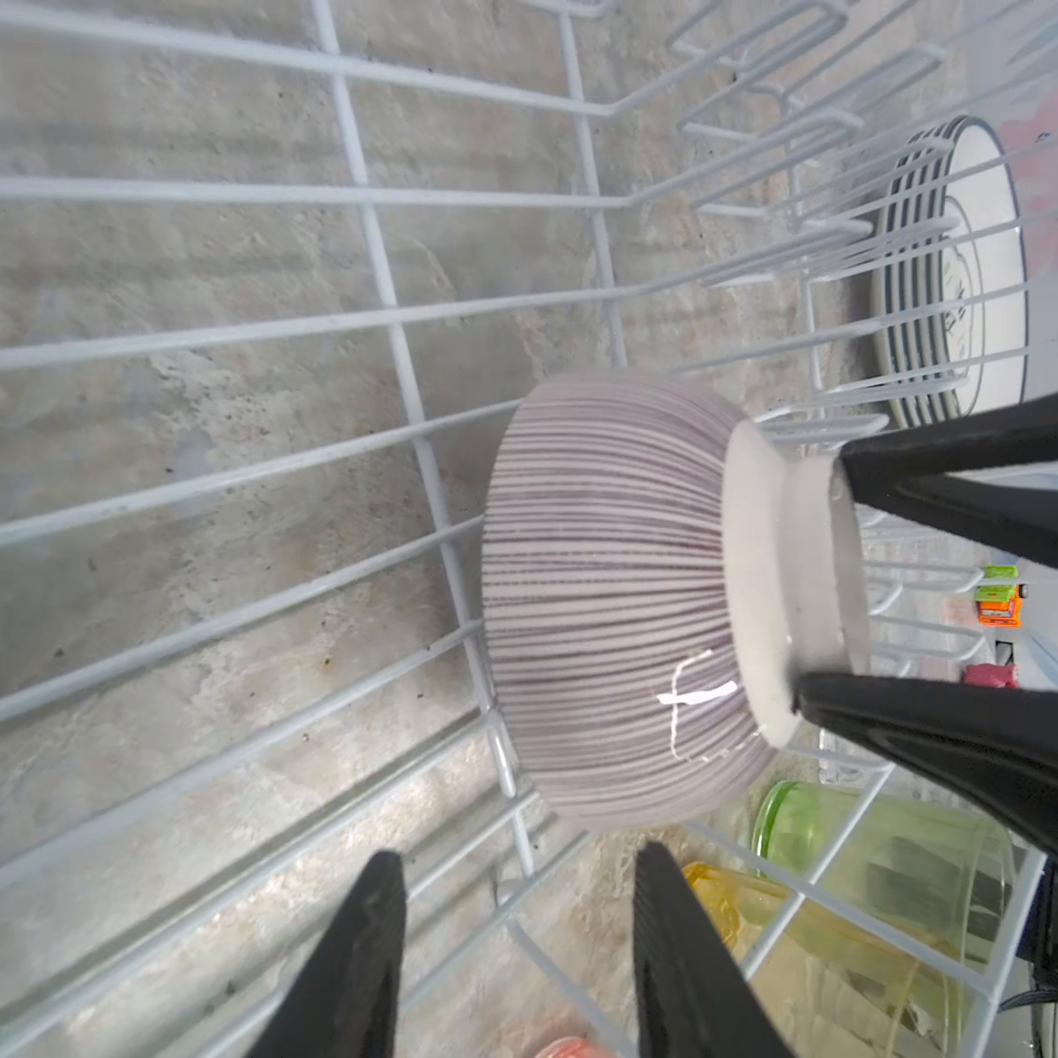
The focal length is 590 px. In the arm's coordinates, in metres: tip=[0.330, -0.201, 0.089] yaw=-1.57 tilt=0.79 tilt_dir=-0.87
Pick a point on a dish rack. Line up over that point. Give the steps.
Dish rack: at (824, 185)
Spot straight below the gripper: (318, 751)
Gap right in the picture: about 0.291 m
Gap up in the picture: about 0.242 m
Picture right, in the arm's axes = (cos(yaw), sin(yaw)) = (cos(-1.57), sin(-1.57)) = (0.001, -1.000)
Picture up, in the arm's axes = (-sin(yaw), cos(yaw)) = (1.000, 0.001)
Move = gap right * picture right + gap up * picture up = 0.291 * (0.001, -1.000) + 0.242 * (1.000, 0.001) = (0.242, -0.291) m
Goal = tip + move = (0.330, -0.201) + (0.242, -0.291) = (0.572, -0.492) m
Distance to move = sqrt(0.242^2 + (-0.291)^2) = 0.378 m
Already lined up (within 0.02 m)? 0.378 >= 0.02, so no
